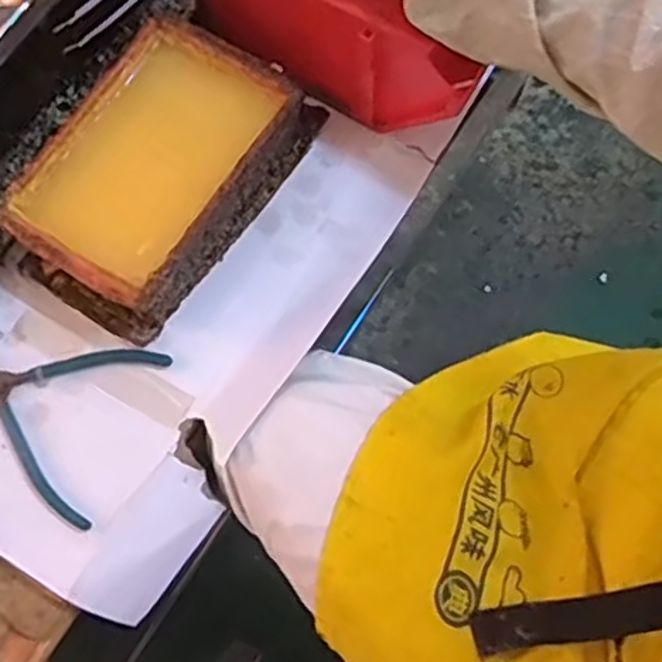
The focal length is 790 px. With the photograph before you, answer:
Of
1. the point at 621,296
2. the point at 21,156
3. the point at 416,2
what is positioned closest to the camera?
the point at 416,2

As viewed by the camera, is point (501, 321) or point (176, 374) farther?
point (501, 321)

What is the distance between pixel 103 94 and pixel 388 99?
20.8 centimetres

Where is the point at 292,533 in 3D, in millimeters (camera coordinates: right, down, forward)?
(-25, 128, 508)

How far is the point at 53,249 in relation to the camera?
0.526 meters

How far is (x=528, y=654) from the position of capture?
46.8 centimetres

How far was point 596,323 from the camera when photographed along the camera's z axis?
140.4 centimetres

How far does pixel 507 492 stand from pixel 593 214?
3.395ft

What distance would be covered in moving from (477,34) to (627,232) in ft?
3.357

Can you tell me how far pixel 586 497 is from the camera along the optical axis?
502 millimetres

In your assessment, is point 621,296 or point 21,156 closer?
point 21,156

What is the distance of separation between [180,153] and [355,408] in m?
0.223

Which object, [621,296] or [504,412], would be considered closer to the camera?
[504,412]

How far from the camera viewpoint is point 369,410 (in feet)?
1.761

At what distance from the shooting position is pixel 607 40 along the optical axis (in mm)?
434

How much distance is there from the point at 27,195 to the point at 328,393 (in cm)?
24.9

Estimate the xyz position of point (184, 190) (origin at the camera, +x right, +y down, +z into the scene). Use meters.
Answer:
(-0.106, -0.102, 0.567)

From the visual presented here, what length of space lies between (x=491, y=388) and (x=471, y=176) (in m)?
0.937

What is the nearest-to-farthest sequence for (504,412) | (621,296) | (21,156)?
(504,412), (21,156), (621,296)

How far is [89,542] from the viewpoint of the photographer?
21.05 inches

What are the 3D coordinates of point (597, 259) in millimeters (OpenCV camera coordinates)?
(481, -129, 1429)

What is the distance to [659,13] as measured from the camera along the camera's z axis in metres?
0.406

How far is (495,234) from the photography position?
1.441 m
